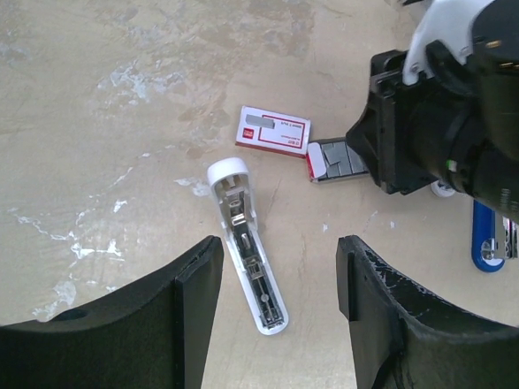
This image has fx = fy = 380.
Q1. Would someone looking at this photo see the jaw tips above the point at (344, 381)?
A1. Yes.

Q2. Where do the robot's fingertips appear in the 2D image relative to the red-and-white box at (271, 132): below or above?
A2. Below.

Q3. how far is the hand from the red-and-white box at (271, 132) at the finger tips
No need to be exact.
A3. 23cm.

